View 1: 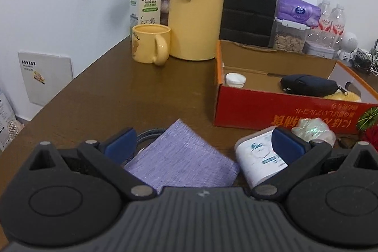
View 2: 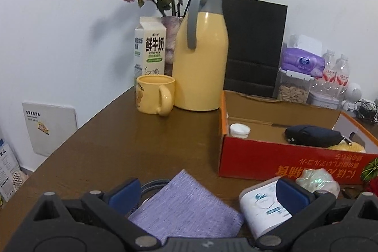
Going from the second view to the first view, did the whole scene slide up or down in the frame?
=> up
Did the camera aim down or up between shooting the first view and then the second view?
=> up
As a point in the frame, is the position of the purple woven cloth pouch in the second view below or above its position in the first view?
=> below
